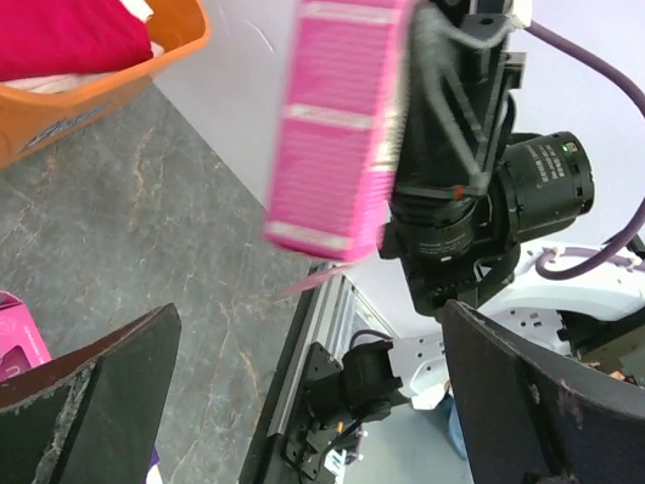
Behind pixel (x=536, y=439), at a greater camera distance, sits pixel (x=345, y=58), by 2.3 inches.
The camera sees pixel (x=442, y=58) at a depth of 6.7 inches.
Pixel (x=596, y=228) appears at a camera distance of 30.4 inches.
The estimated distance from pixel (x=442, y=380) to pixel (x=442, y=58) is 18.1 inches.
Going straight from pixel (x=596, y=228) to pixel (x=536, y=439) covers 31.5 inches.
